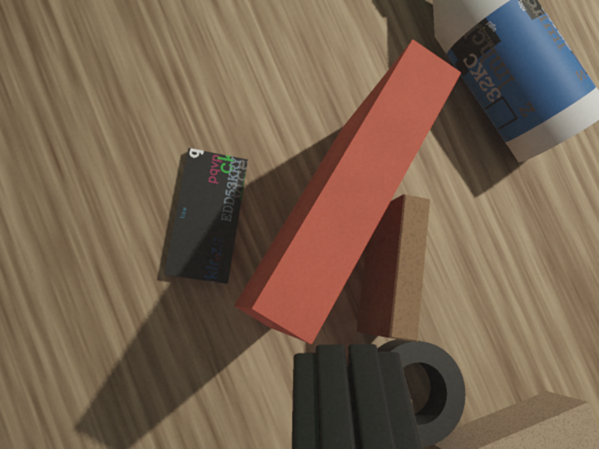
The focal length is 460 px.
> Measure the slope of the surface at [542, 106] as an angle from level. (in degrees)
44 degrees
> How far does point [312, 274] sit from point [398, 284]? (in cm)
7 centimetres
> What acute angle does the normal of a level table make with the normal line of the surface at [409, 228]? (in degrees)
0 degrees
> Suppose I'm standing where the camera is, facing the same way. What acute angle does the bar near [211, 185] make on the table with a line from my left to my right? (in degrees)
82 degrees
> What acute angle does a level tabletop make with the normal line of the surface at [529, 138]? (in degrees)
14 degrees
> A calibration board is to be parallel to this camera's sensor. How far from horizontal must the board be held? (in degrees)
15 degrees
